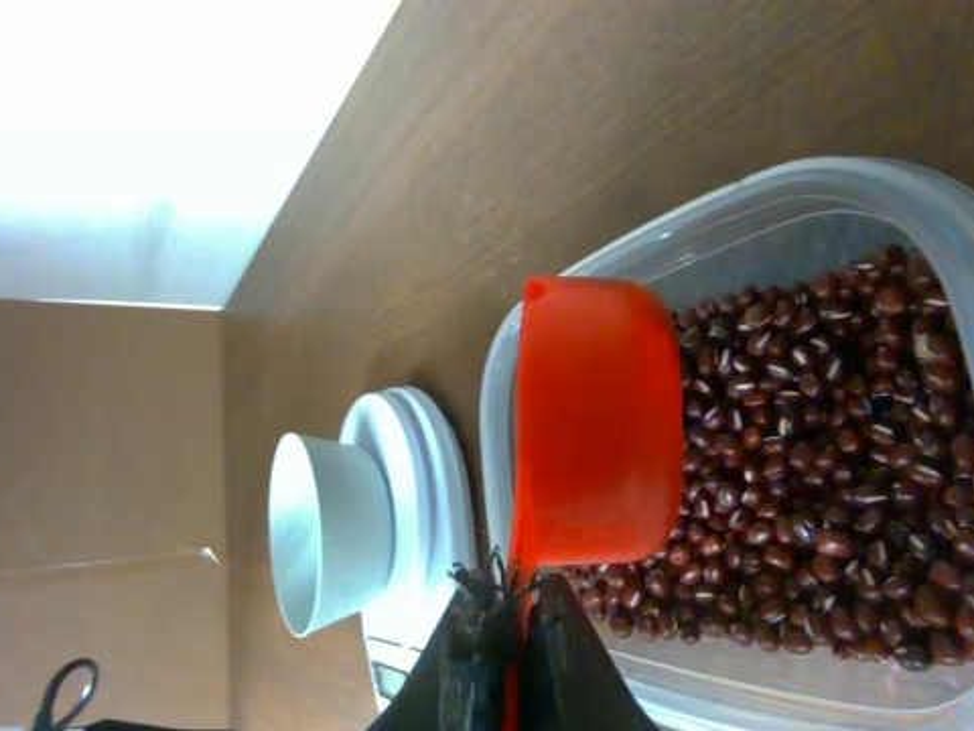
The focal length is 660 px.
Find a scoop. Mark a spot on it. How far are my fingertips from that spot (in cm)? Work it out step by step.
Where the fingertips would meet: at (526, 606), depth ≈ 9.5 cm
Scoop: at (599, 374), depth ≈ 10.8 cm
Forward = object depth - fingertip depth = 10.8 - 9.5 = 1.3 cm
Right of the fingertips ≈ 1.2 cm
Down from the fingertips ≈ -3.3 cm
Distance = √(forward² + right² + down²) = √(1.3² + 1.2² + (-3.3)²) = 3.7 cm
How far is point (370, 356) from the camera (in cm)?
53.5
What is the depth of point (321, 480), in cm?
36.2
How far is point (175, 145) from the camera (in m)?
0.665
